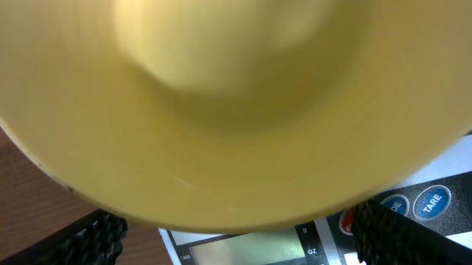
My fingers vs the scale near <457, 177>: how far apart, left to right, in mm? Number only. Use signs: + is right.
+84
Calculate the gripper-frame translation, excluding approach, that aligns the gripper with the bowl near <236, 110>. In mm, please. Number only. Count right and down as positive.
[+0, -41]
